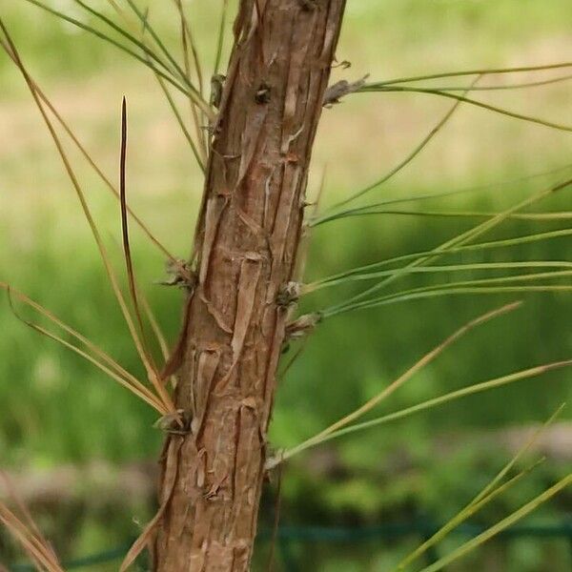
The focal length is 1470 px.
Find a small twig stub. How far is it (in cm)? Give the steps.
Position in the image: (342, 91)
Edge pixels: (322, 104), (368, 76)
Span in pixels = √((368 − 322)² + (104 − 76)²) = 54 px
Physical span ≈ 1.4 cm
Depth = focal length × physical span / span in pixels = 1470 × 1.4 / 54 = 38.1 cm
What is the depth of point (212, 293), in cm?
38.0
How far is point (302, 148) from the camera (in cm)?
37.2
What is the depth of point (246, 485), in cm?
39.2
